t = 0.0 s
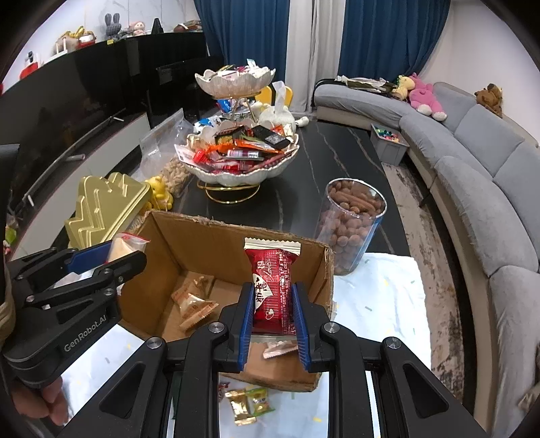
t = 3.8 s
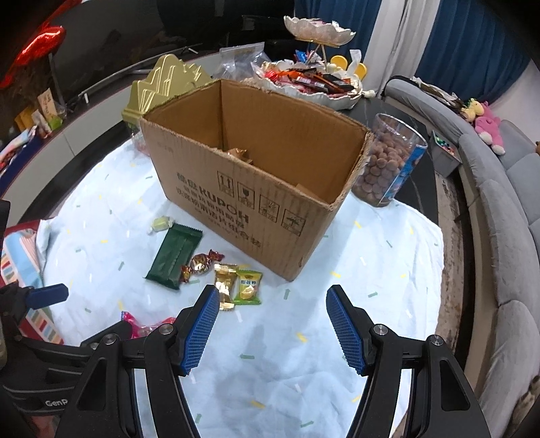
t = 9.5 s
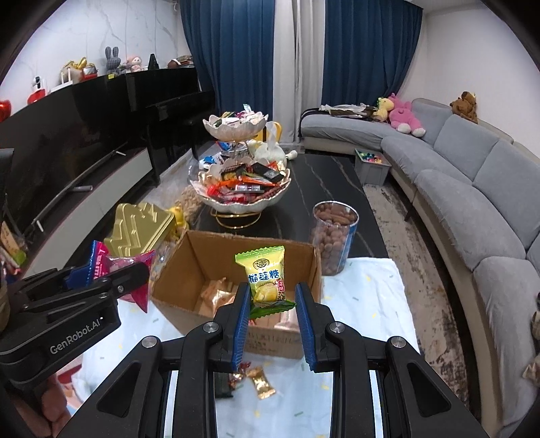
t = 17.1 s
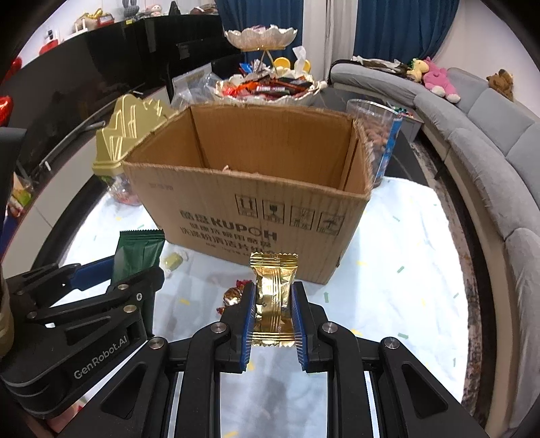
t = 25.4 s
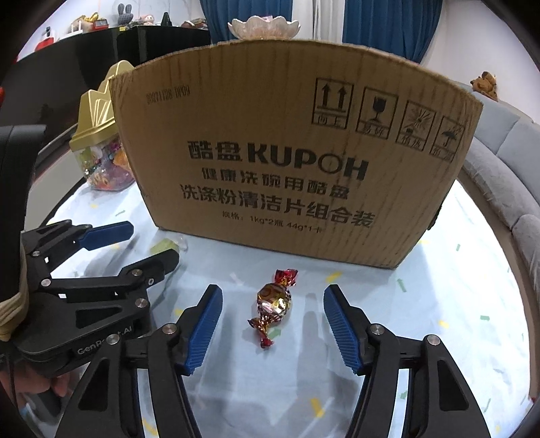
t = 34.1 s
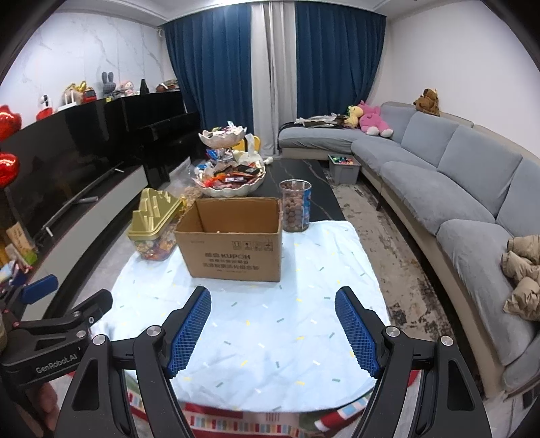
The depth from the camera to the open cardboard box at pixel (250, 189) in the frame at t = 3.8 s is 152 millimeters.
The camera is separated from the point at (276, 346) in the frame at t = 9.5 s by 264 millimeters.
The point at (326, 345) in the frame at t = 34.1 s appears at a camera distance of 350 millimeters.
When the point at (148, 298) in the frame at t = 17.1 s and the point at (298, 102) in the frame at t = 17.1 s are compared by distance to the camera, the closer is the point at (148, 298) in the frame at t = 17.1 s.
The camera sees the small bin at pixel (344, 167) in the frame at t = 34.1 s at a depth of 1744 millimeters.
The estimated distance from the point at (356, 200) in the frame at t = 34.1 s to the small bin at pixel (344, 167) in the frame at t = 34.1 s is 352 millimeters.
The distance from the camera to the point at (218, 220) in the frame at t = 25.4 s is 155 millimeters.
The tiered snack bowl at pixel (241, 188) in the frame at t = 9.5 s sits 523 millimeters from the camera.
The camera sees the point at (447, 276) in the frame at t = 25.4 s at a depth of 149 millimeters.
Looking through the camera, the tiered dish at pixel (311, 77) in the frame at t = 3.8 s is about 368 millimeters away.
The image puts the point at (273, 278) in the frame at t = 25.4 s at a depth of 154 millimeters.
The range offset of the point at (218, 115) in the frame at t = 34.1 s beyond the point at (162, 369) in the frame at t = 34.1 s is 2307 millimeters.
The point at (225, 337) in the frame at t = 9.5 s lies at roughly 73 millimeters from the camera.
